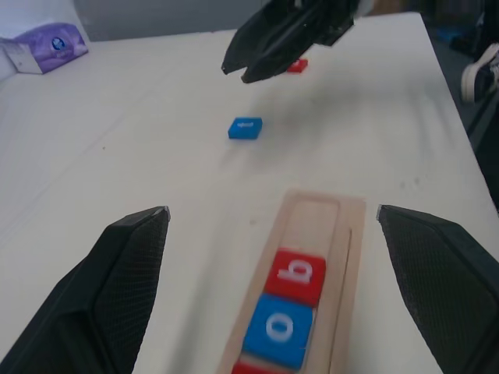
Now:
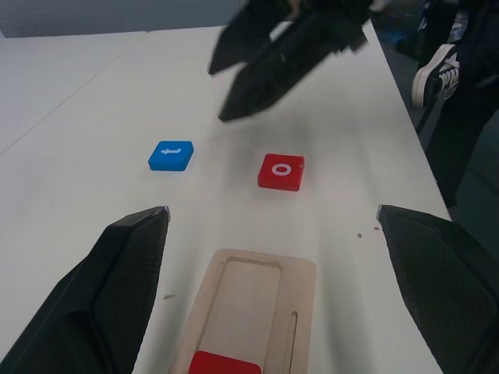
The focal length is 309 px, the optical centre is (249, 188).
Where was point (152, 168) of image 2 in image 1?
[230, 137]
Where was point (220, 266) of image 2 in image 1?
[290, 202]
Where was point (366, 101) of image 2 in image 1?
[412, 87]
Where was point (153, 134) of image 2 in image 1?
[228, 113]
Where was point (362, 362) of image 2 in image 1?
hidden
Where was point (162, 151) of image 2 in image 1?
[238, 124]
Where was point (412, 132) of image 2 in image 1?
[454, 111]
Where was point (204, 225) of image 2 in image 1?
[275, 177]
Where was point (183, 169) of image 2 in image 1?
[255, 138]
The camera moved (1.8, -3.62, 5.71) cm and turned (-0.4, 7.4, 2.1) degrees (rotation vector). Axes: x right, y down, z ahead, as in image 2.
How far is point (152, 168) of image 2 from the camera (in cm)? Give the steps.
Match in image 1: (230, 137)
Lens distortion: small
Without the rotation = (230, 137) rotated by (0.4, -7.4, -2.1) degrees = (187, 135)
Disparity in x = 187 - 152 = 35 px
Pixels from centre = 187 - 249 = -62 px
Depth = (focal length · move right - pixels from centre · move ahead) / disparity = (309 · 1.8 - (-62) · 5.71) / 35 = (556.2 - (-354.02)) / 35 = 910.22 / 35 = 26.0 cm
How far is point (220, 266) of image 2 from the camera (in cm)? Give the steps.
Match in image 1: (290, 202)
Lens distortion: small
Without the rotation = (290, 202) rotated by (0.4, -7.4, -2.1) degrees = (250, 199)
Disparity in y = 199 - 266 = -67 px
Pixels from centre = 199 - 188 = 11 px
Depth = (focal length · move down - pixels from centre · move ahead) / disparity = (309 · (-3.62) - 11 · 5.71) / (-67) = (-1118.58 - 62.81) / (-67) = -1181.39 / (-67) = 17.6 cm
